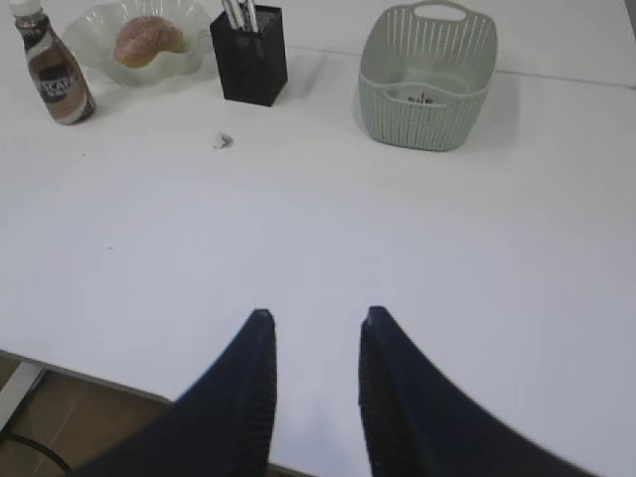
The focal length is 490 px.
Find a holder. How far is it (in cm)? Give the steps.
Pixel: (250, 59)
Opposite edges: (217, 60), (284, 54)
Size in pixels = √((284 − 217)² + (60 − 54)²) = 67 px
Actual size ≈ 9.1 cm
Distance from the camera = focal length × actual size / size in pixels = 490 × 9.1 / 67 = 66.6 cm
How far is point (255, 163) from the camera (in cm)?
59.3
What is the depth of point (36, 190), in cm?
56.9
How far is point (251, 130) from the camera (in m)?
0.636
